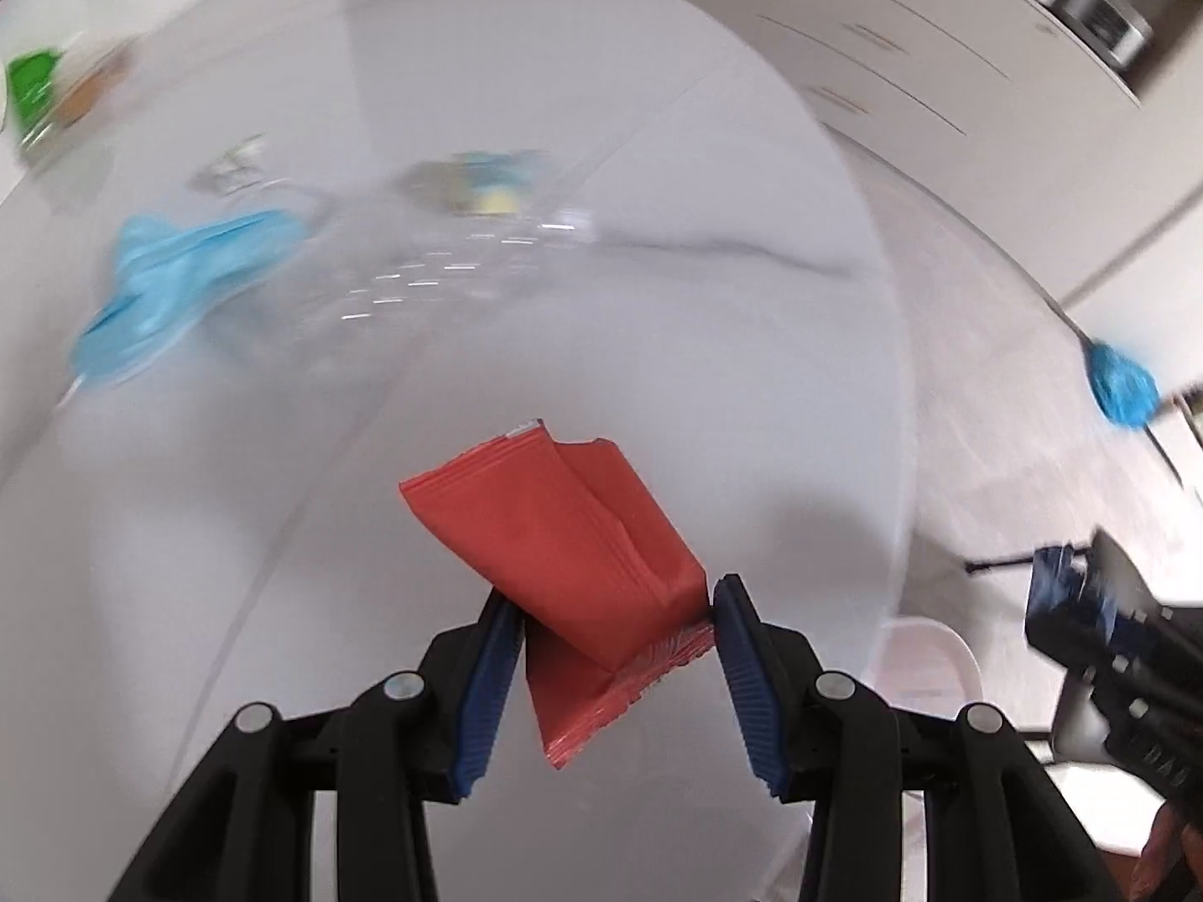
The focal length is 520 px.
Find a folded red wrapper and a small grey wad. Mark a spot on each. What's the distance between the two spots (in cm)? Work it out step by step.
Folded red wrapper: at (567, 550), depth ~ 10.1 cm
Small grey wad: at (231, 169), depth ~ 22.8 cm
Gap in the image plane ~ 32.6 cm
Depth gap = 22.8 - 10.1 = 12.7 cm
Distance = sqrt(gap in the image plane**2 + depth gap**2) = sqrt(32.6**2 + 12.7**2) = 35.0 cm
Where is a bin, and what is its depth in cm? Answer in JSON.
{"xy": [928, 659], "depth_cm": 50.0}
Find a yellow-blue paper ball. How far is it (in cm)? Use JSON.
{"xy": [475, 181], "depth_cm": 24.3}
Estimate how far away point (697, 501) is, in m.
0.21
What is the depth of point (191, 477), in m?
0.17
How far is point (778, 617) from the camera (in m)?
0.20
